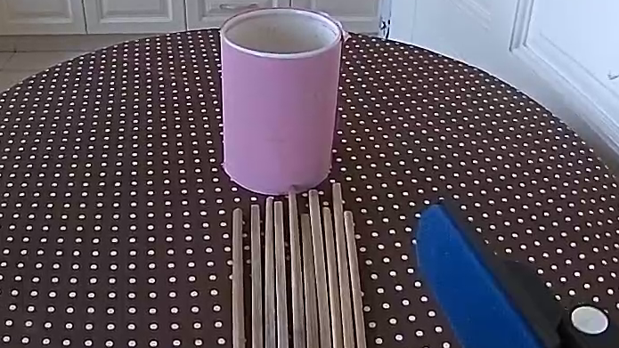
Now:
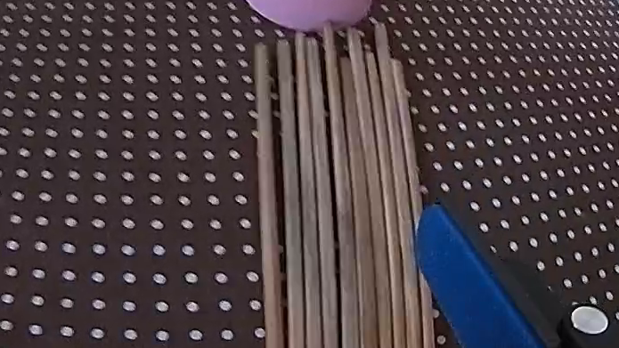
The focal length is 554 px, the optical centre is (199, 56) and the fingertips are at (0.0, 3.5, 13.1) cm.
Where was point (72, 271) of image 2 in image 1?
out of view
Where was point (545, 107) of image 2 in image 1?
[492, 229]
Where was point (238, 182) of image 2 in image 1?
[216, 312]
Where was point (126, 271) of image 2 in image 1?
out of view
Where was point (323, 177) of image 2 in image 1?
[282, 305]
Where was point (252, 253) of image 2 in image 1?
out of view
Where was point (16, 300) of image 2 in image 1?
out of view
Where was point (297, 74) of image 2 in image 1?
[265, 229]
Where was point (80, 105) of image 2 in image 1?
[95, 260]
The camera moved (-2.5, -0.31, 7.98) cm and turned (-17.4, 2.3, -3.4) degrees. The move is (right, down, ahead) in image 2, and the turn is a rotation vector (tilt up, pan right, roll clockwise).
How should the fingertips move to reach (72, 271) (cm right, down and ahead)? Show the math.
In image 1: out of view, so can't triangulate
Depth by eye ≈ 19.9 cm
Right of the camera ≈ -4.9 cm
Down from the camera ≈ 8.3 cm
From the fingertips = (right, down, depth) - fingertips = (-4.9, 8.3, 19.9) - (0.0, 3.5, 13.1) = (-4.9, 4.8, 6.8) cm
Would the fingertips close on that exact spot? no
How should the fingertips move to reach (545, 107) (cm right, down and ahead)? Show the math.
In image 1: (492, 229)
Lens distortion: too large to triangulate
Depth by eye ≈ 26.8 cm
Right of the camera ≈ 19.6 cm
Down from the camera ≈ 2.9 cm
From the fingertips = (right, down, depth) - fingertips = (19.6, 2.9, 26.8) - (0.0, 3.5, 13.1) = (19.6, -0.6, 13.7) cm
Would the fingertips close on that exact spot? no
